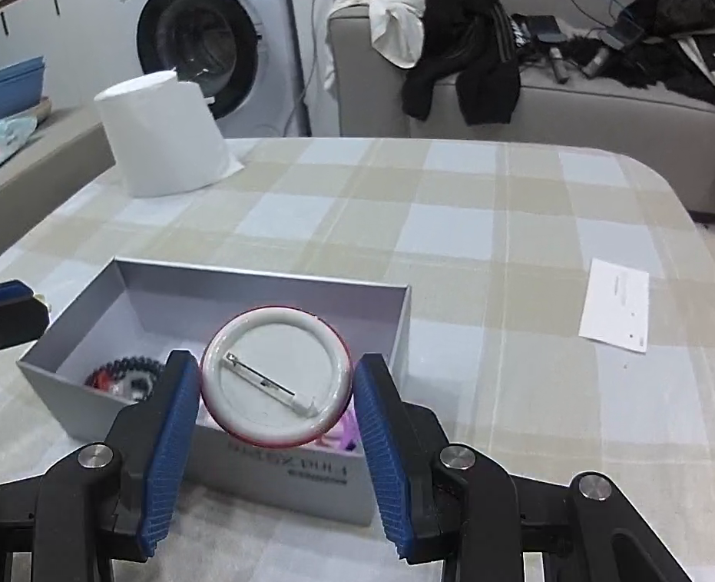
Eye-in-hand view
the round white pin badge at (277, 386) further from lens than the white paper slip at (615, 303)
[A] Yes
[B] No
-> [B] No
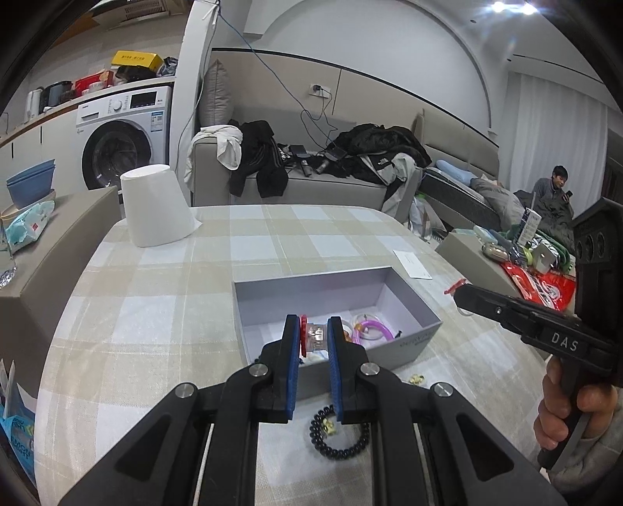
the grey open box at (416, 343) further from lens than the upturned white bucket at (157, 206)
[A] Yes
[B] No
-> [B] No
